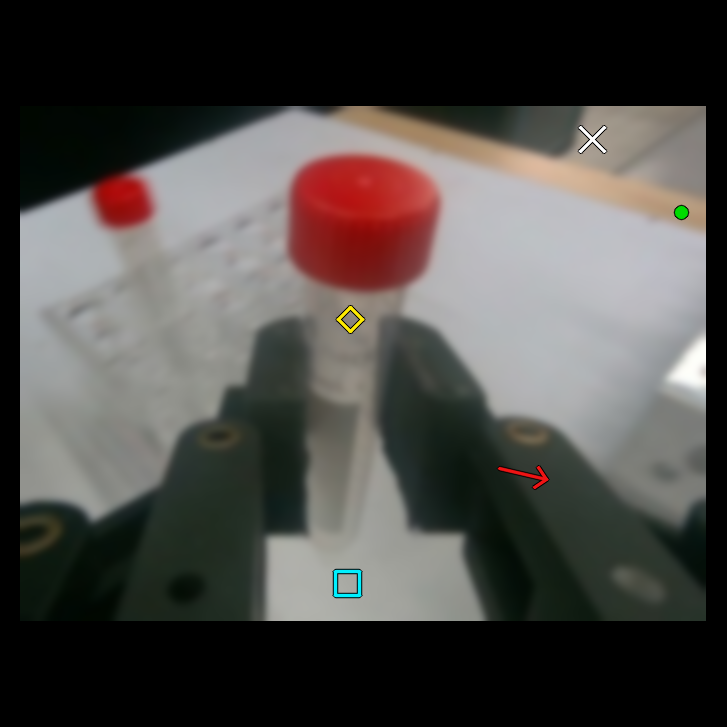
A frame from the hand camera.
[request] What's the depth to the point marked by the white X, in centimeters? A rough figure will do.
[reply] 225 centimeters
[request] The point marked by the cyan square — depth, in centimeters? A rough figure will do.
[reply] 20 centimeters
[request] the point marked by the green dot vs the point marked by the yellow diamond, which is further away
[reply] The point marked by the green dot
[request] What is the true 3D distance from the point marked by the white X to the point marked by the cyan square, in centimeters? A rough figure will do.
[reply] 250 centimeters
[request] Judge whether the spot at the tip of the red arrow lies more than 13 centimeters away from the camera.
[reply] No
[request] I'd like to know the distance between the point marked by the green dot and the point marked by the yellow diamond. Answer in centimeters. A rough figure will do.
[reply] 48 centimeters
